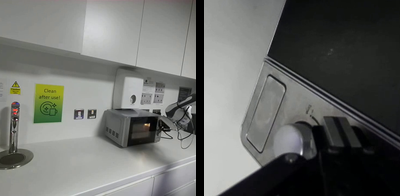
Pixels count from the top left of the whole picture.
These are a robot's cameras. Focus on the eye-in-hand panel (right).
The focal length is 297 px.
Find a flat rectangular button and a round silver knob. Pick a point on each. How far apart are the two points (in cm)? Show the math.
Flat rectangular button: pixel (266, 113), depth ≈ 23.8 cm
Round silver knob: pixel (287, 141), depth ≈ 19.8 cm
Difference across the image ≈ 2.3 cm
Depth difference = 23.8 - 19.8 = 4.0 cm
Straight-line distance = √(difference across the image² + depth difference²) = √(2.3² + 4.0²) = 4.6 cm
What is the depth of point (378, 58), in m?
0.167
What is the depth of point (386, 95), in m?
0.160
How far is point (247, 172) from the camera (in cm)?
30.6
